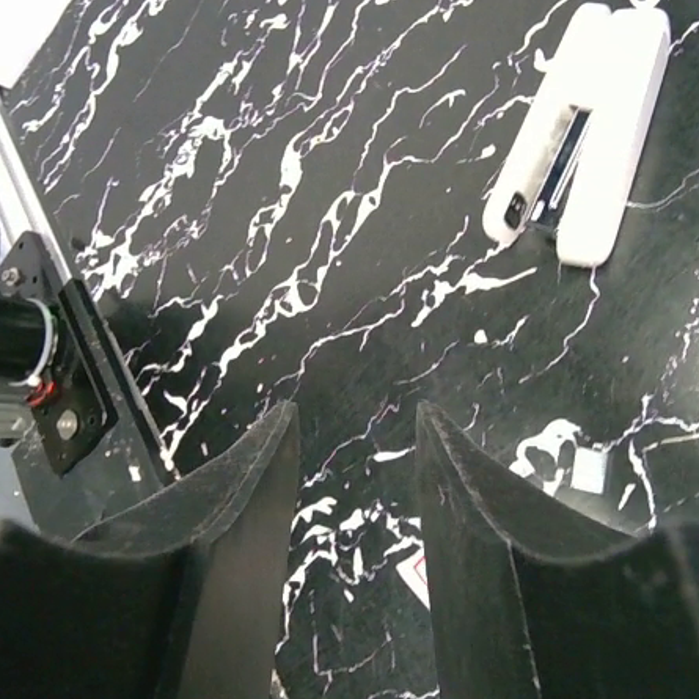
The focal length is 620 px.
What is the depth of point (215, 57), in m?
0.413
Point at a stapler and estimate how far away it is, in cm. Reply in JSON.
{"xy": [566, 179], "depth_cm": 25.3}
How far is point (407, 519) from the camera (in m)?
0.292
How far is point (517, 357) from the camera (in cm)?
27.5
